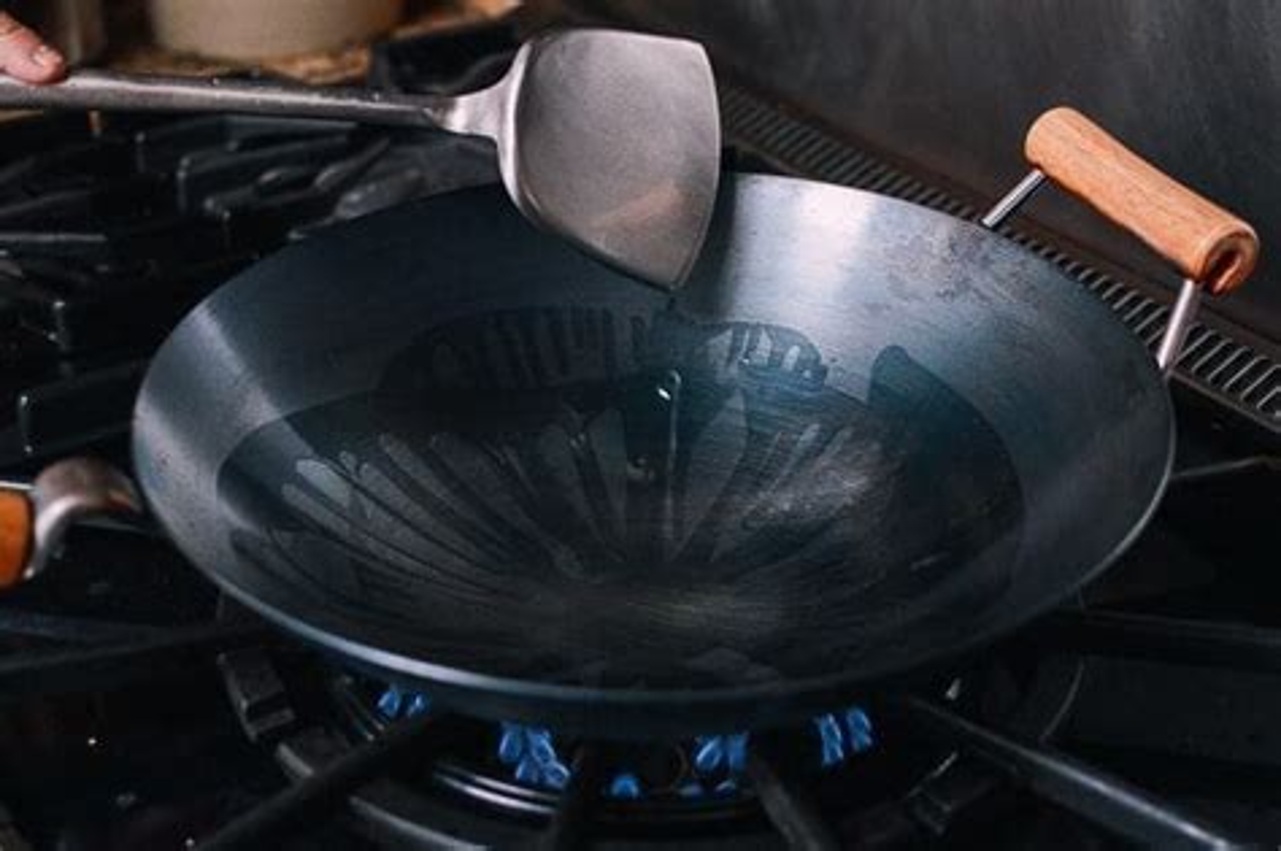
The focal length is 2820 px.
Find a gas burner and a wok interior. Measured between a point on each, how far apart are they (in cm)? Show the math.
Gas burner: pixel (636, 757), depth ≈ 87.2 cm
Wok interior: pixel (655, 452), depth ≈ 100.8 cm
Offset in the image plane ≈ 9.3 cm
Depth offset = 100.8 − 87.2 = 13.6 cm
Straight-line distance = √(offset in the image plane² + depth offset²) = √(9.3² + 13.6²) = 16.5 cm
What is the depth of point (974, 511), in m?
0.938
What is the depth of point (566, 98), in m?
1.017
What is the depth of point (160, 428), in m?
0.897
